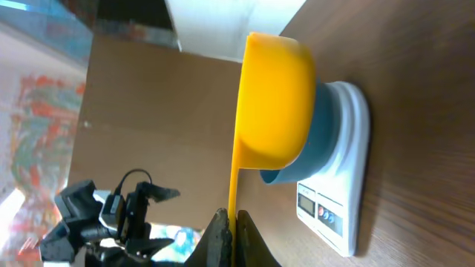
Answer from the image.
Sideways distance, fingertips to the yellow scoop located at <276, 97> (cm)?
right 1.7
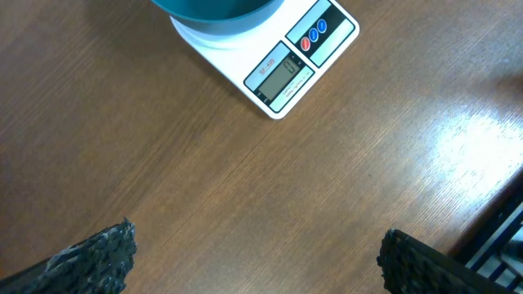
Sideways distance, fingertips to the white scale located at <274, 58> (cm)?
right 1.5
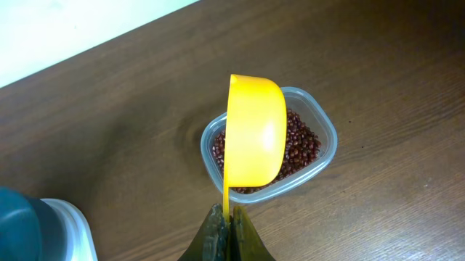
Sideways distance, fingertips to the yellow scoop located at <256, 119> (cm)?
right 1.1
